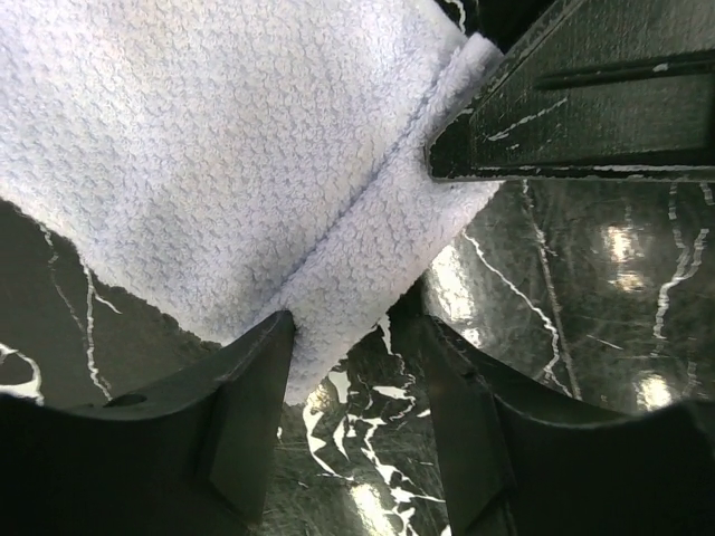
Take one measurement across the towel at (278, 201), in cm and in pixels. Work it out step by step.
Actual size: about 15.5 cm
Opposite edges: (10, 201), (486, 201)
Size in pixels = 486 - 10 = 476 px
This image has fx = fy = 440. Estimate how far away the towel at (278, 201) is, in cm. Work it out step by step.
Distance from the camera = focal length * actual size / size in pixels = 440 * 15.5 / 476 = 14.3 cm
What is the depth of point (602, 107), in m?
0.101
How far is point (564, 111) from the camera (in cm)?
10.6
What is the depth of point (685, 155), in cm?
9.9
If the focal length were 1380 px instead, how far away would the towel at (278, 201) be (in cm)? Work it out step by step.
Distance from the camera = focal length * actual size / size in pixels = 1380 * 15.5 / 476 = 44.9 cm
